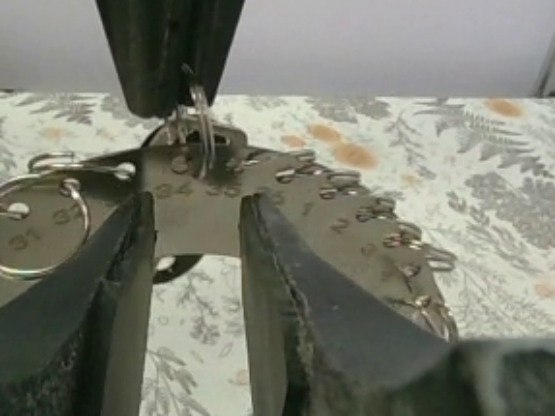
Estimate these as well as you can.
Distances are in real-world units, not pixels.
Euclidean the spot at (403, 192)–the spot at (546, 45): 15.7 inches
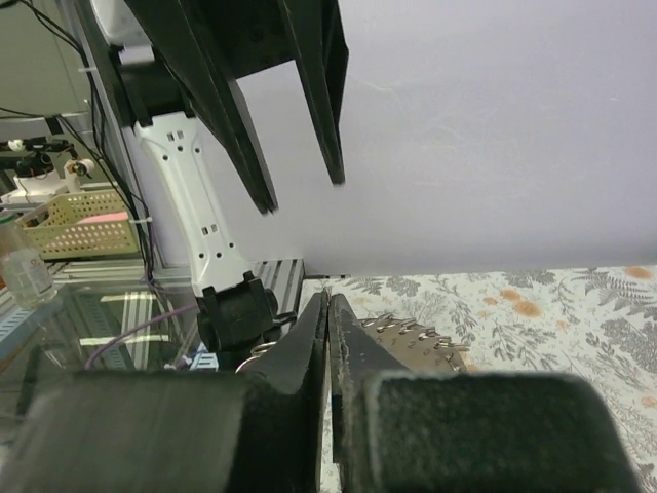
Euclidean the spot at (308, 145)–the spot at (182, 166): 12.2 inches
